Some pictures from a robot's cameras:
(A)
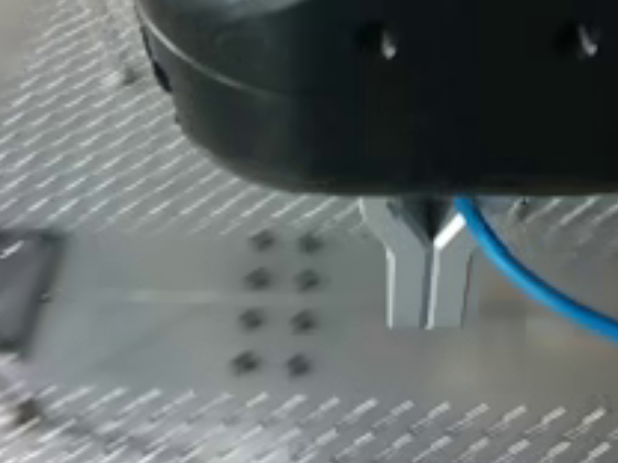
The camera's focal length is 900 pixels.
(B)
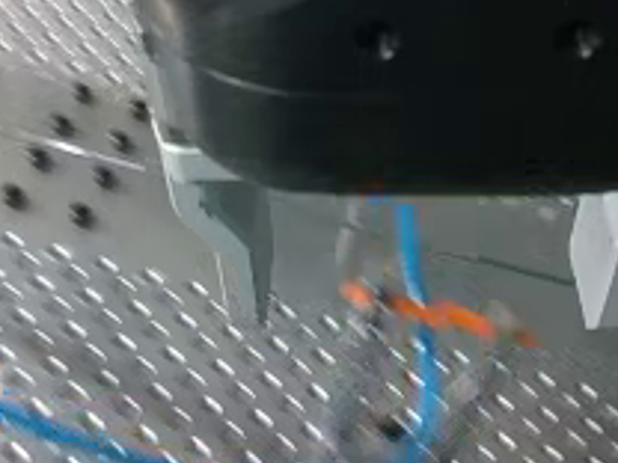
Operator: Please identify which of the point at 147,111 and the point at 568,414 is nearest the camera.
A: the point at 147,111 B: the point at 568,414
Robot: B: the point at 568,414
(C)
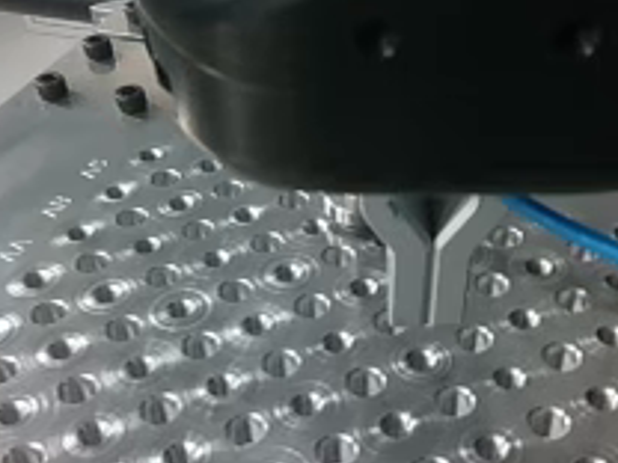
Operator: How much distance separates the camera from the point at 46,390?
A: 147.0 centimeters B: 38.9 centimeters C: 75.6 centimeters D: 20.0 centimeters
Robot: D: 20.0 centimeters
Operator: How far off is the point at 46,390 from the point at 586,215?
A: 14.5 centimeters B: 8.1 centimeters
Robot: A: 14.5 centimeters
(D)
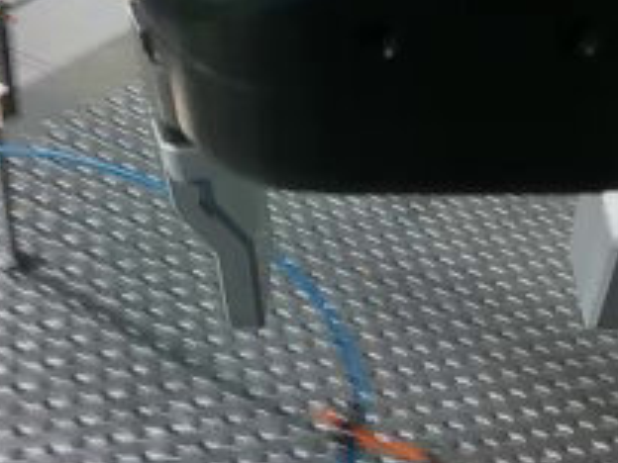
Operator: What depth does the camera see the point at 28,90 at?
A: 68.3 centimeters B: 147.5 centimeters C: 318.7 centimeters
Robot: A: 68.3 centimeters
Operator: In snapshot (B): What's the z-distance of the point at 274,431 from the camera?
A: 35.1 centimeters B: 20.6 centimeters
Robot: A: 35.1 centimeters
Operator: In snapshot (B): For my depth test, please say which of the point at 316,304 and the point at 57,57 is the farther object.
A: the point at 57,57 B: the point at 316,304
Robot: A: the point at 57,57
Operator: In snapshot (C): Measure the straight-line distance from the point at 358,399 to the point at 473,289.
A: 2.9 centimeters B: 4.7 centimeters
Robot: B: 4.7 centimeters
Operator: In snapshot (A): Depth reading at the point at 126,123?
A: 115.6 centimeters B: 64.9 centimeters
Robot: B: 64.9 centimeters
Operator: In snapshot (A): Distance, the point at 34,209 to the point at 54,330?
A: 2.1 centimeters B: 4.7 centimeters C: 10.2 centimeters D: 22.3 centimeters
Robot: C: 10.2 centimeters
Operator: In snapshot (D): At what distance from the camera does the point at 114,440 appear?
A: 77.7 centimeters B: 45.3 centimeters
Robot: B: 45.3 centimeters
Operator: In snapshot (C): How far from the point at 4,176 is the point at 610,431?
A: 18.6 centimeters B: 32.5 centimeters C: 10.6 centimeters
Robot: A: 18.6 centimeters
